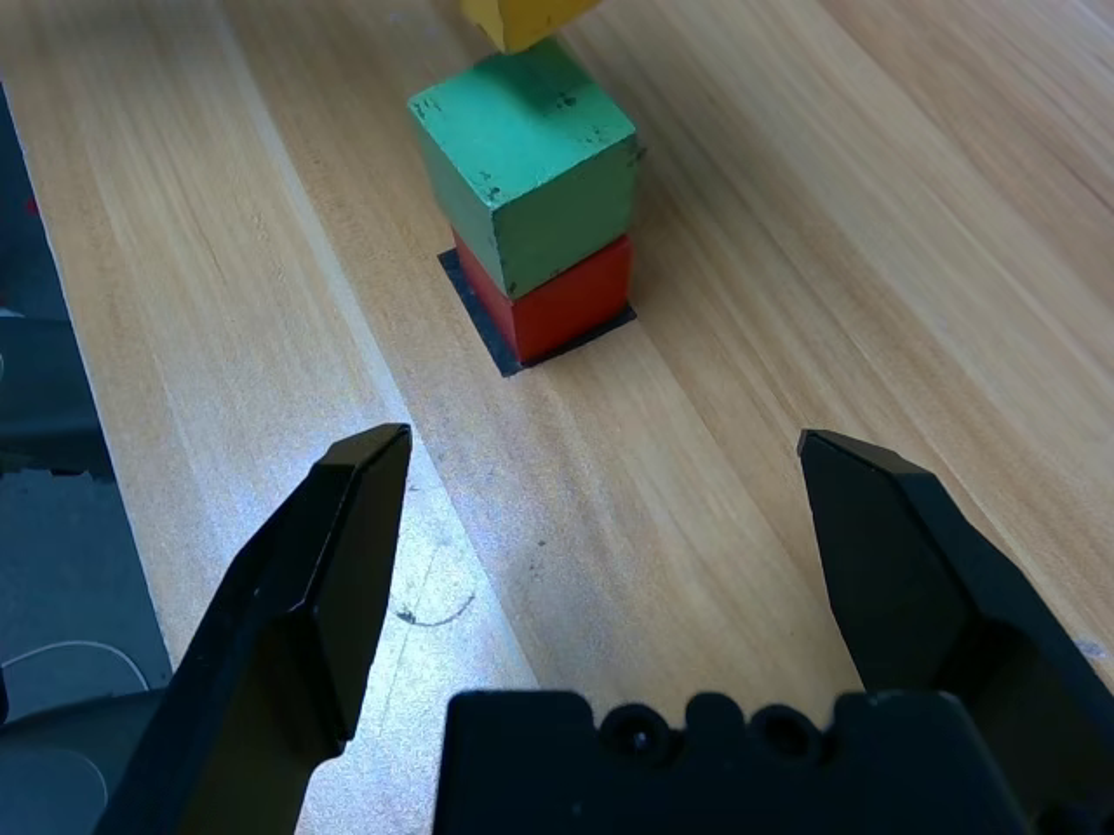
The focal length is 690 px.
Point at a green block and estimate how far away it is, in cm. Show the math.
Location: (528, 146)
Endpoints: (477, 67), (589, 253)
Apparent size = sqrt((589 - 477)^2 + (253 - 67)^2) = 217 px
Actual size ≈ 5.4 cm
Depth = focal length * actual size / apparent size = 690 * 5.4 / 217 = 17.2 cm
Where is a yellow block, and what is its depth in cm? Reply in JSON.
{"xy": [516, 25], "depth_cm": 14.2}
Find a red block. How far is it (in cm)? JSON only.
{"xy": [575, 303], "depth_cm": 20.9}
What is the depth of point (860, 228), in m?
0.240
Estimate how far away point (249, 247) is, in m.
0.247
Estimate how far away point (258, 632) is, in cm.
7.5
